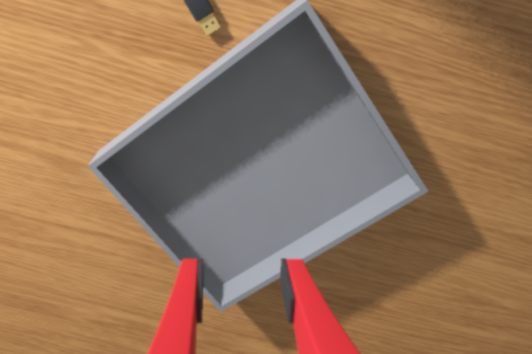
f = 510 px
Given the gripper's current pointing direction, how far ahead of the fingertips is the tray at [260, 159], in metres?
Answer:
0.256
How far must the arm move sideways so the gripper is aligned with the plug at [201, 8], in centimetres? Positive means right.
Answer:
-1.8
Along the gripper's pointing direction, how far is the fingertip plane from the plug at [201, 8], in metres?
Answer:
0.253
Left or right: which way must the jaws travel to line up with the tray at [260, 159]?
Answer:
right
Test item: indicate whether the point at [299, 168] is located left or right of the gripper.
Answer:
right
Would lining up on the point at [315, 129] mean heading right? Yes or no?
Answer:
yes
